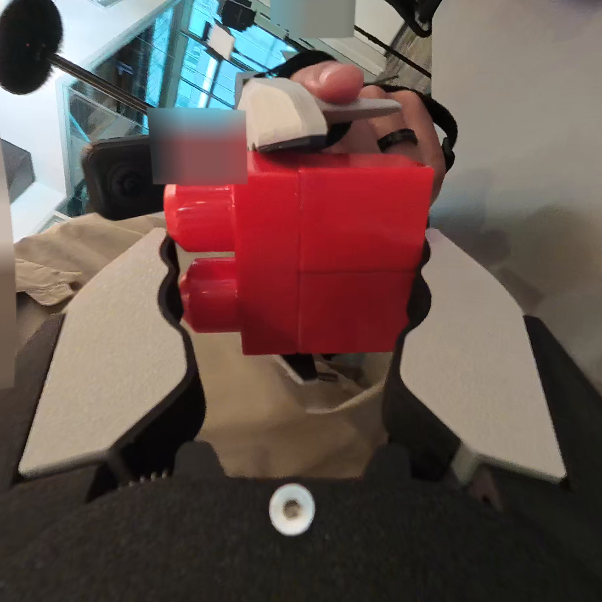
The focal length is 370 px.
[INFO] camera depth of the point at [532, 449] (cm): 6.4
[INFO] more distant of the point at [155, 236] / the point at [107, 257]: point at [107, 257]
[INFO] camera depth of the point at [108, 120] (cm): 375.5
